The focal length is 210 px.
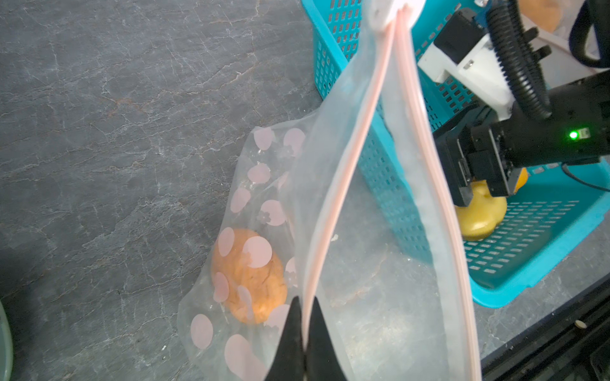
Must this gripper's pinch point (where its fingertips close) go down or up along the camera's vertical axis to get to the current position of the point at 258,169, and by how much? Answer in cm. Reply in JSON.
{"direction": "up", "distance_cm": 7.7}

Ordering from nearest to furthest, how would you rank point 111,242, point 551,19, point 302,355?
point 302,355 < point 111,242 < point 551,19

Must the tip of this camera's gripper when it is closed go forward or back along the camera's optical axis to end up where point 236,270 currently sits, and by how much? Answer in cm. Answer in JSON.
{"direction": "forward", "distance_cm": 10.2}

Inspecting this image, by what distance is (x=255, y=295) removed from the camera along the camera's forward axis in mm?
189

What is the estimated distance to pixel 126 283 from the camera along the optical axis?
0.697 feet

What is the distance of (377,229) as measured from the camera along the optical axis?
0.28 meters

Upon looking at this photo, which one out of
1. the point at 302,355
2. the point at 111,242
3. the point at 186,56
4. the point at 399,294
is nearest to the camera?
the point at 302,355

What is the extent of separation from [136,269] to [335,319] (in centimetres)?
21.8

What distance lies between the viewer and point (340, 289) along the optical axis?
25.1cm

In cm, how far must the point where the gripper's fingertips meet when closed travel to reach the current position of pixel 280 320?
11.2

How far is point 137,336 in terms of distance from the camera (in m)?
0.20

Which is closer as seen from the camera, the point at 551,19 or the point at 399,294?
the point at 399,294

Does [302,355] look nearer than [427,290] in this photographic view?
Yes

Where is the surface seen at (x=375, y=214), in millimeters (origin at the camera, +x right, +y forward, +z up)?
(97, 286, -28)

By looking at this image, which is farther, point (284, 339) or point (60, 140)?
point (60, 140)

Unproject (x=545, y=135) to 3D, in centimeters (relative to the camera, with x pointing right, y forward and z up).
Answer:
(18.0, 15.7, 4.0)

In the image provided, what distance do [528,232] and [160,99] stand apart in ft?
1.48

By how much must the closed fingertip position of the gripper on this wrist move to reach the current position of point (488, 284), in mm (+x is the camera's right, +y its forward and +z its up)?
(160, 88, -24)

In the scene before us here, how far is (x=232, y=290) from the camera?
0.650ft

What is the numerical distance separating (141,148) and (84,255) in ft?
0.39

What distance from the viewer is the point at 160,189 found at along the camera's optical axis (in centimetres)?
24.3

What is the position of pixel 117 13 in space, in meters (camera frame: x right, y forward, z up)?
(-0.256, 0.293, 0.231)

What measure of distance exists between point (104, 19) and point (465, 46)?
1.412 ft

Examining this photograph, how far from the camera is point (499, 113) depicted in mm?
182

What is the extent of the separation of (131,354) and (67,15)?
0.40 m

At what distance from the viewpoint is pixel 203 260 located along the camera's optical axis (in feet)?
0.76

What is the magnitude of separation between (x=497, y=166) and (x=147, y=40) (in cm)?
42.8
